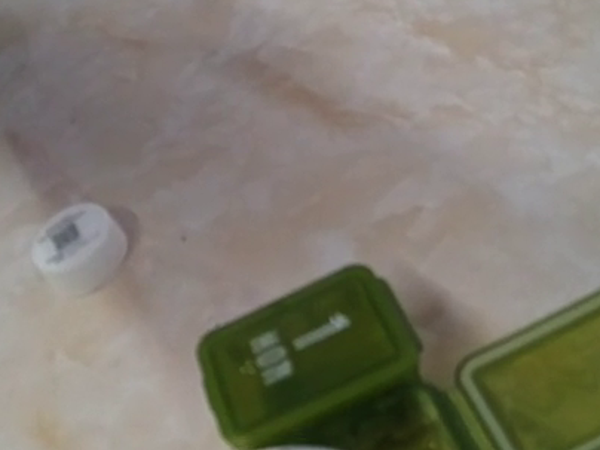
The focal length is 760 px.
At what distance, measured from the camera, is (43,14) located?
0.355 meters

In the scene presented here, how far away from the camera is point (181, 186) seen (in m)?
0.231

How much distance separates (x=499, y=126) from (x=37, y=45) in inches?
8.66

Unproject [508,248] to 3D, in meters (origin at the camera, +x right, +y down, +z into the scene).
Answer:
(0.051, 0.006, 0.182)

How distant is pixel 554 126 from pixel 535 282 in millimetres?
57

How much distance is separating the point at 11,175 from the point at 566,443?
21.2 cm

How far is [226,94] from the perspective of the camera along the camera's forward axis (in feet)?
0.856

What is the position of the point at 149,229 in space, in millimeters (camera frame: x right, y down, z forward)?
(-45, 1, 221)

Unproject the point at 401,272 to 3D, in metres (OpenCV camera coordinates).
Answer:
(0.025, 0.012, 0.186)

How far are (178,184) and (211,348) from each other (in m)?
0.091

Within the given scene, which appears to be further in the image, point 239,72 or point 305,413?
point 239,72

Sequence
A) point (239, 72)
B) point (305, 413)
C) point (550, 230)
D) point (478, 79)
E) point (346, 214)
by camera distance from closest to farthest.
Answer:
1. point (305, 413)
2. point (550, 230)
3. point (346, 214)
4. point (478, 79)
5. point (239, 72)

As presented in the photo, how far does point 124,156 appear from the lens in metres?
0.251

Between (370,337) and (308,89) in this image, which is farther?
(308,89)

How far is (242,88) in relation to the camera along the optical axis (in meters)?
0.261

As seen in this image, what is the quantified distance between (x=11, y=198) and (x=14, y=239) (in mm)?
23

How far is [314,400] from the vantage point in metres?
0.136

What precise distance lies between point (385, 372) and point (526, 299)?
0.167 feet

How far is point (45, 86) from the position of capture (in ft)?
0.988

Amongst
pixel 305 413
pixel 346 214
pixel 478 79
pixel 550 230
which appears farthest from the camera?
pixel 478 79

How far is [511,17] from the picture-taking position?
251 mm

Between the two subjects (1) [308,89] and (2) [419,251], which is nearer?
(2) [419,251]

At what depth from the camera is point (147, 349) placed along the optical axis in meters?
0.189
